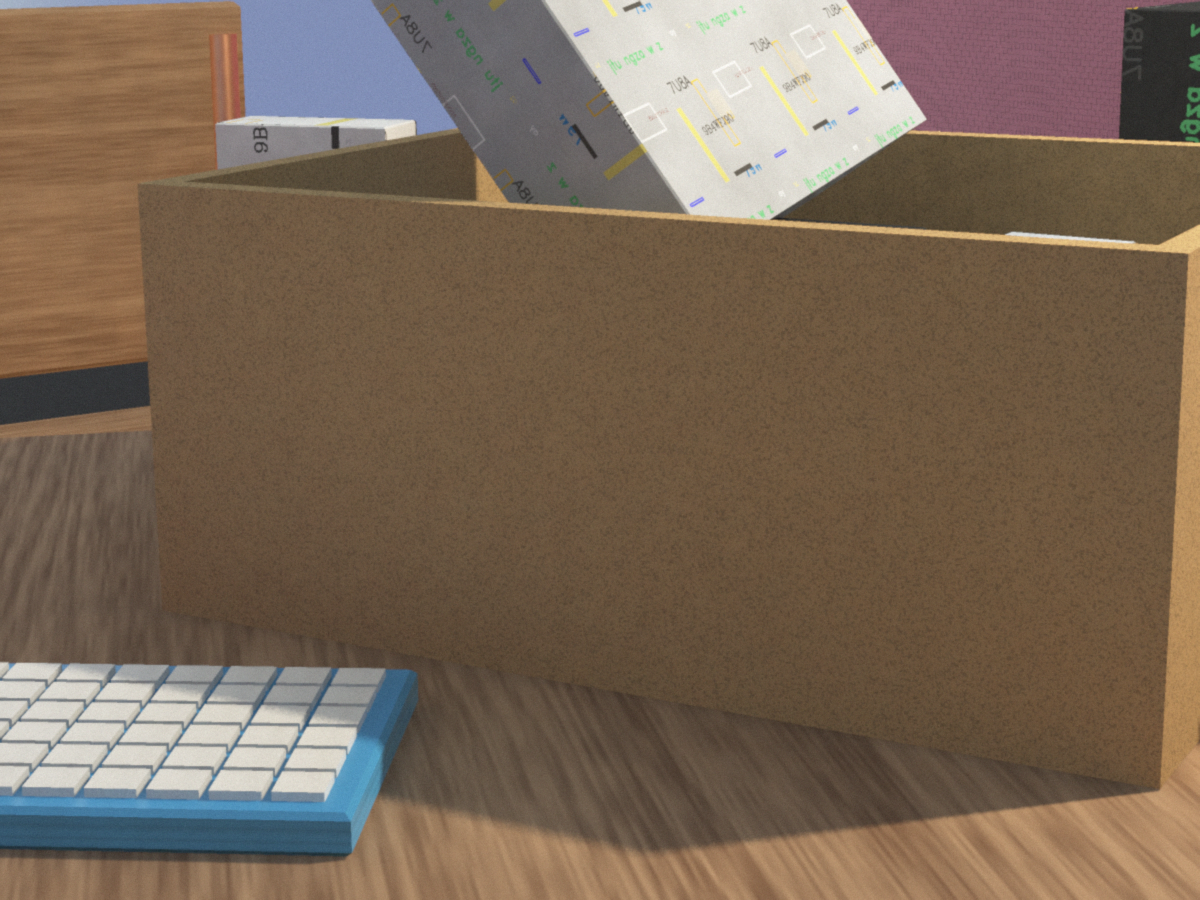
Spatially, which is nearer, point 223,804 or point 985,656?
point 223,804

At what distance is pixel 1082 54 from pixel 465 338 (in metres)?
4.231

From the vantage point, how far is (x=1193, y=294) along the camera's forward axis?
0.682m

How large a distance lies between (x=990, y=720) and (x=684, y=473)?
0.431 feet

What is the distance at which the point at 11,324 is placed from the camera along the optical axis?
2132 mm

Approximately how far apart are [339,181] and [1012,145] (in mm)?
293

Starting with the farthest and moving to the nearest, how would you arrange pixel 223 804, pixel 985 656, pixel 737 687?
1. pixel 737 687
2. pixel 985 656
3. pixel 223 804

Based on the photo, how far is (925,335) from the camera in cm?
71.7

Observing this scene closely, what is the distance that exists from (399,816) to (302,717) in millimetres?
57

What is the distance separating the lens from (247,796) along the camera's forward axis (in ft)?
2.215

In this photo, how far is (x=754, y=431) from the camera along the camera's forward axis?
0.754 m

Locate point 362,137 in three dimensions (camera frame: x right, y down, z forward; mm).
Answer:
(-114, -150, 1088)

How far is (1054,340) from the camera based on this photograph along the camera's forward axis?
697 mm

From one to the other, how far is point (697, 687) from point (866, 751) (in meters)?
0.069

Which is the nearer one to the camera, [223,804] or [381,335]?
[223,804]

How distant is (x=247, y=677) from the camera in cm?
77.3

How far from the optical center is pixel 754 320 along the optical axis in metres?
0.745

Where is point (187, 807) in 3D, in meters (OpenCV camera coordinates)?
(-0.122, 0.106, 0.671)

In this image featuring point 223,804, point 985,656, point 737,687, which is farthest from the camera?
point 737,687

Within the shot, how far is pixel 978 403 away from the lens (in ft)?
2.341

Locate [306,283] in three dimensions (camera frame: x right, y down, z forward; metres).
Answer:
(-0.108, -0.061, 0.831)

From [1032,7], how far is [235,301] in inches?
169.87

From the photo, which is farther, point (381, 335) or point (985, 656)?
point (381, 335)
